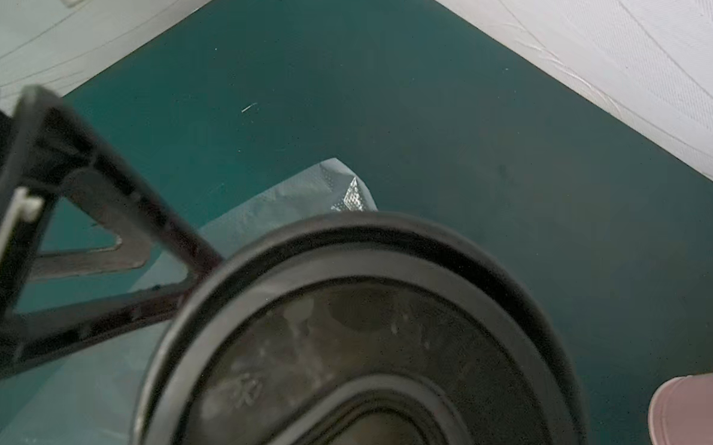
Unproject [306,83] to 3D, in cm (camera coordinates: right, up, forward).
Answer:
(-6.4, 16.5, 51.5)

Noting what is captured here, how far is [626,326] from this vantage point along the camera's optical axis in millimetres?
401

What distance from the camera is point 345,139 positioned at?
1.579 feet

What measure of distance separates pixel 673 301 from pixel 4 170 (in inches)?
20.61

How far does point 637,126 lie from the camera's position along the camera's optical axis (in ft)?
1.641

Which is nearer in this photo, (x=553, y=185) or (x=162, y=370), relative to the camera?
(x=162, y=370)

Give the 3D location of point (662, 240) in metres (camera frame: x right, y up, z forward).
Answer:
(0.331, -0.018, 0.443)

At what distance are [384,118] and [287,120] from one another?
118mm

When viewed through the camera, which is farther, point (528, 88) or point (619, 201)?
point (528, 88)

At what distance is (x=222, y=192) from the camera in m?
0.443

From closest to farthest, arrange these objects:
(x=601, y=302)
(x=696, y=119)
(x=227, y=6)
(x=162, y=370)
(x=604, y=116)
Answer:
1. (x=162, y=370)
2. (x=601, y=302)
3. (x=696, y=119)
4. (x=604, y=116)
5. (x=227, y=6)

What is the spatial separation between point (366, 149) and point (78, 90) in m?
0.362

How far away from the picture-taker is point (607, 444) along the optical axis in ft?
1.166

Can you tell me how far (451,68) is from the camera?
0.535 meters

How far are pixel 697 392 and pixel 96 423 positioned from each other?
50.2 cm

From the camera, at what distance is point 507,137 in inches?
19.39

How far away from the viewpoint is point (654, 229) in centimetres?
44.8

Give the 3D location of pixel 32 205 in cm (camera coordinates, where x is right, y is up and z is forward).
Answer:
(-8.1, 0.4, 9.9)

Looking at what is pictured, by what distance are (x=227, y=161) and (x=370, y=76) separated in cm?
20.9

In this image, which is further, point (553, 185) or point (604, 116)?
point (604, 116)

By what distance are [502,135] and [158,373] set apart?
487 mm

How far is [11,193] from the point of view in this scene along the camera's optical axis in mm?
94

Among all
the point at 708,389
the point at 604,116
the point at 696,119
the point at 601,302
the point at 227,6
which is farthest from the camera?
the point at 227,6
